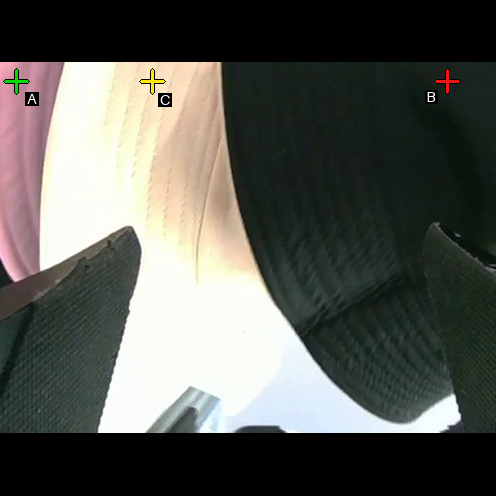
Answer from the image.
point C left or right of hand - Left
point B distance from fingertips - 7.5 cm
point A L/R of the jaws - Left
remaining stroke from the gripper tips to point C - 5.1 cm
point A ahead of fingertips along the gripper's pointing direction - 3.7 cm
